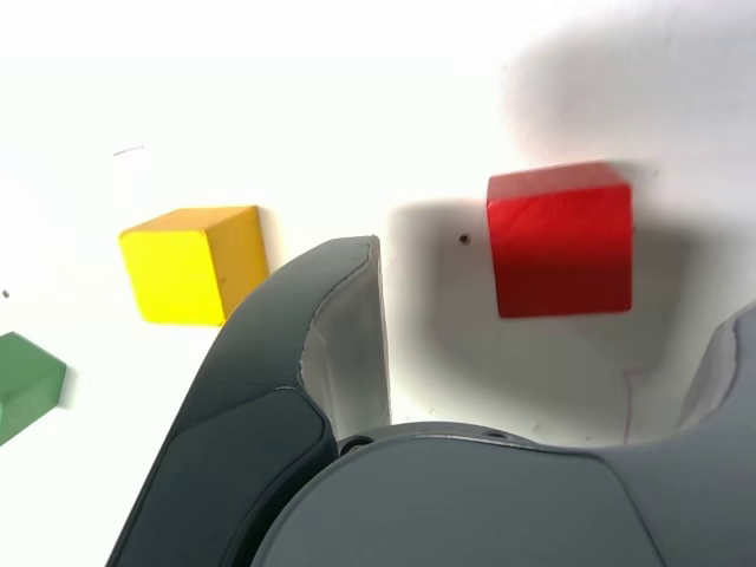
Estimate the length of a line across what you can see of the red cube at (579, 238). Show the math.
True size: about 4.1 cm
Edges: (491, 244), (632, 235)
Size in the image = sqrt((632 - 491)^2 + (244 - 235)^2) = 141 px
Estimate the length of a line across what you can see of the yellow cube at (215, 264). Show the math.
True size: about 5.6 cm
Edges: (129, 279), (266, 256)
Size in the image = sqrt((266 - 129)^2 + (279 - 256)^2) = 139 px
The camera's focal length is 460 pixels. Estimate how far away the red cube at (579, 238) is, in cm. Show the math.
Depth = focal length * true size / size in the image = 460 * 4.1 / 141 = 13.4 cm
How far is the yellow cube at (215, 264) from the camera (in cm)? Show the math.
Depth = focal length * true size / size in the image = 460 * 5.6 / 139 = 18.5 cm
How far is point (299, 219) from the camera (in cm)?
20.0
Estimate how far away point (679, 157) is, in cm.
15.6
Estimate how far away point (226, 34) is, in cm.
17.7
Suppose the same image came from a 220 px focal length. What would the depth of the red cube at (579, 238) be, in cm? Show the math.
Depth = focal length * true size / size in the image = 220 * 4.1 / 141 = 6.4 cm
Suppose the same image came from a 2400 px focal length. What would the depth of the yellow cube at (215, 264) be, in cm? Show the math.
Depth = focal length * true size / size in the image = 2400 * 5.6 / 139 = 96.7 cm
